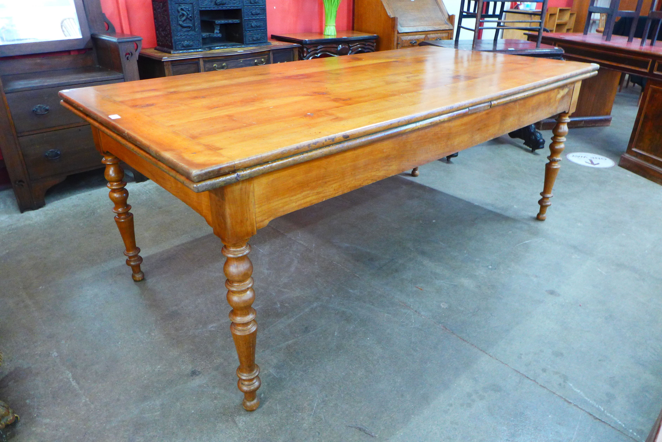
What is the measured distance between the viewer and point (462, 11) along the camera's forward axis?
13.2 ft

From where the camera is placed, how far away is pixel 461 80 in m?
1.97

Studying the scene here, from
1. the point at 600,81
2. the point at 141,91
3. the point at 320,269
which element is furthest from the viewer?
the point at 600,81

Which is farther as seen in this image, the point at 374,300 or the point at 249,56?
the point at 249,56

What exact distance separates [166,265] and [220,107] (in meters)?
1.00

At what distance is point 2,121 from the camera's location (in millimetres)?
2498

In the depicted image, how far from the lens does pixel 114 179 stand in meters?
1.80

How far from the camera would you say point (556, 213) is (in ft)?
9.07

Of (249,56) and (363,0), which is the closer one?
(249,56)

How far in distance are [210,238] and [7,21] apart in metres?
1.81

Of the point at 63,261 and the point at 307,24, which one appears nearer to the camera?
the point at 63,261

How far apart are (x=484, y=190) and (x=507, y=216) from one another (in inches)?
15.5

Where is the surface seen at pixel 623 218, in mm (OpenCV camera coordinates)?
(1732, -13, 2721)

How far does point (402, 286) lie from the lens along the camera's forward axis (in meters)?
2.07

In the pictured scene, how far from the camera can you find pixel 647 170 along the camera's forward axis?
3.33 metres

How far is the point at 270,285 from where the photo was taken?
207 centimetres

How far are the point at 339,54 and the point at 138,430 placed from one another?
3437 millimetres

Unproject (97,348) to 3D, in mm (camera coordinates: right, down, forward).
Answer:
(-867, 472, 1705)

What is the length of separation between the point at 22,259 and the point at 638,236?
10.5 feet

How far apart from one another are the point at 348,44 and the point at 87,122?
7.59 feet

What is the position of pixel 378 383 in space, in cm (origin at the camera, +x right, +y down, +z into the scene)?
(16, 56, 157)

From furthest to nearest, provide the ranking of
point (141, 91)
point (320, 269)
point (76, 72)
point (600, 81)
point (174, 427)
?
point (600, 81) → point (76, 72) → point (320, 269) → point (141, 91) → point (174, 427)

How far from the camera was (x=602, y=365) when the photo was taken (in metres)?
1.66
